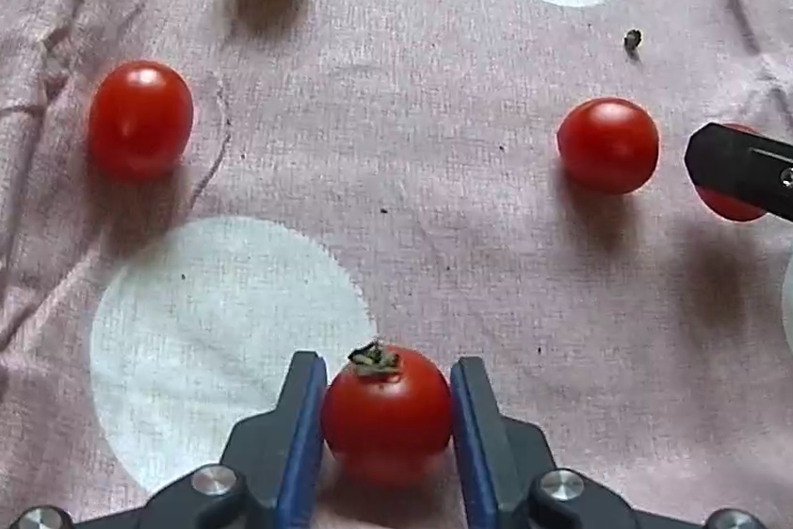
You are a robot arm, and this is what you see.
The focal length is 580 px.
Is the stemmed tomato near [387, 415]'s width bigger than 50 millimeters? no
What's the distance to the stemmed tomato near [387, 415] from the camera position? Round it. It's 0.10 meters away.
